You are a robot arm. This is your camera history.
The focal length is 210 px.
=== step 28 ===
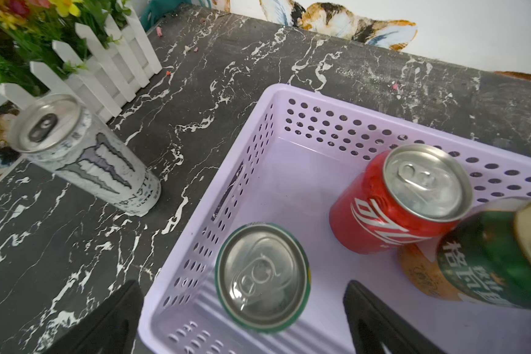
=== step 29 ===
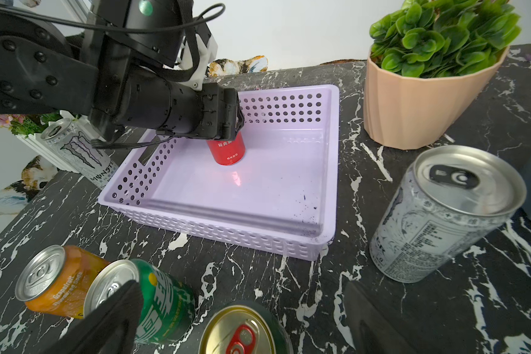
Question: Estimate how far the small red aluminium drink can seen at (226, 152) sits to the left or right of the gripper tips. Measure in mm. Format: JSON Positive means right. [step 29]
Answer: {"right_mm": -33}

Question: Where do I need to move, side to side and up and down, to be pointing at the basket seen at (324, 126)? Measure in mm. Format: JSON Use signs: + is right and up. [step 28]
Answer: {"right_mm": 98, "up_mm": 22}

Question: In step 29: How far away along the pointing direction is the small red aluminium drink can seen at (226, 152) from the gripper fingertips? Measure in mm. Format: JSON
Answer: {"answer_mm": 287}

